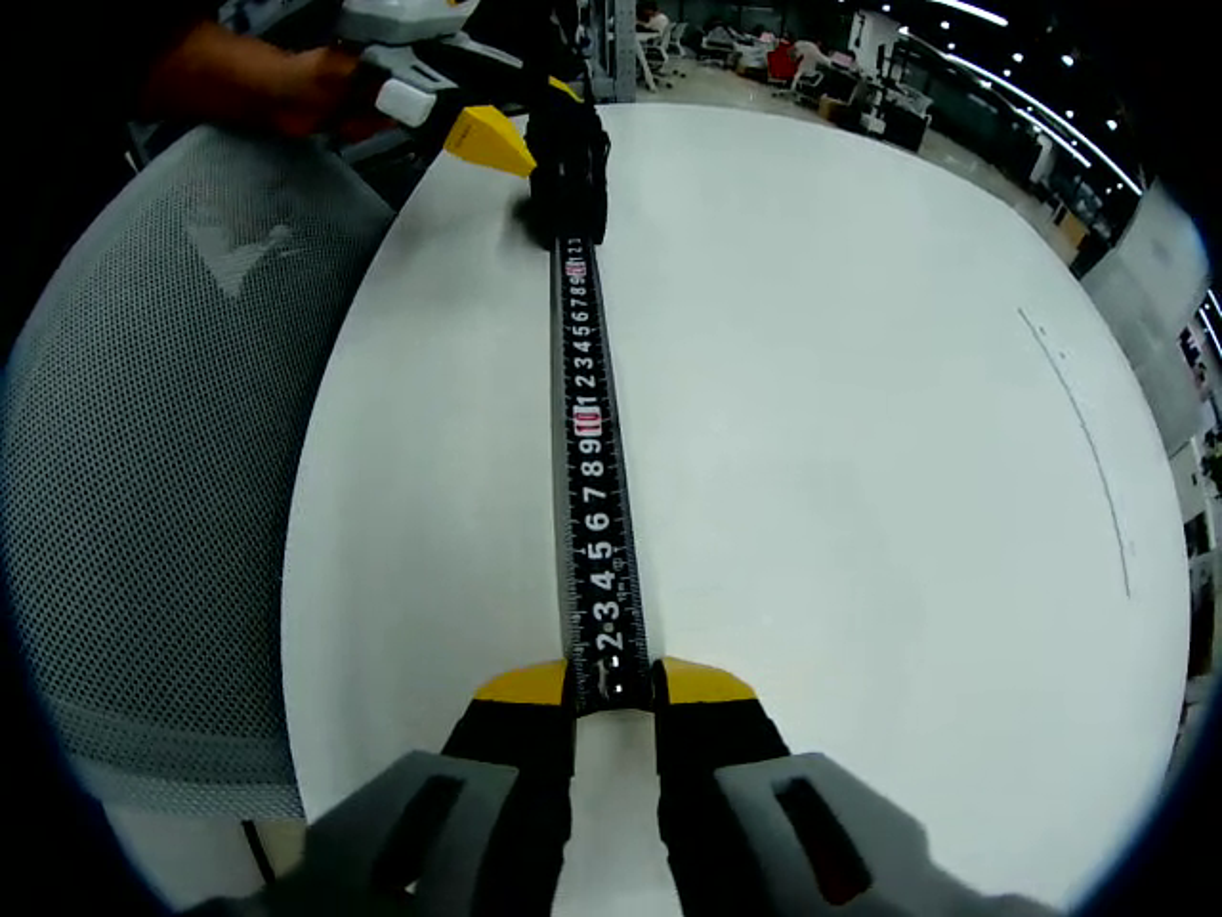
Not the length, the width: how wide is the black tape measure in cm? Somewhere near 2.3 centimetres.
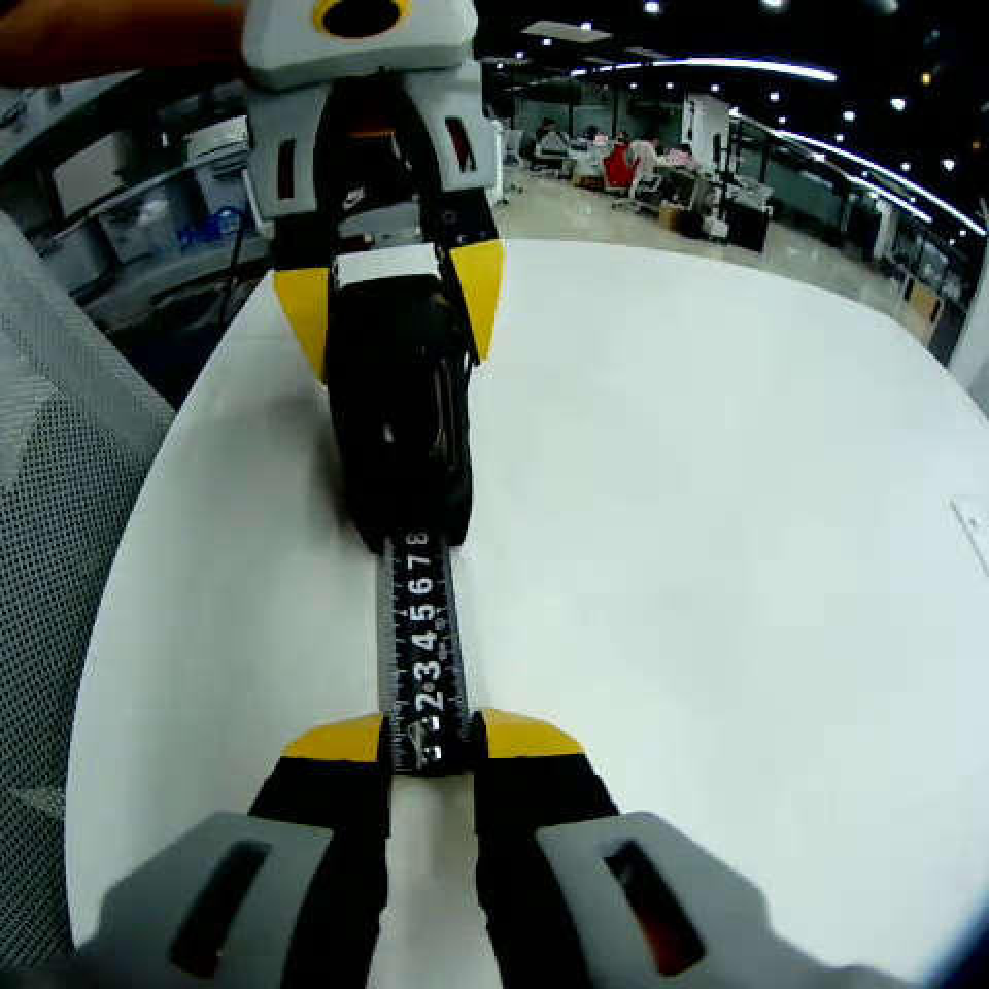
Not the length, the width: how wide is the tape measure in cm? Somewhere near 2.3 centimetres.
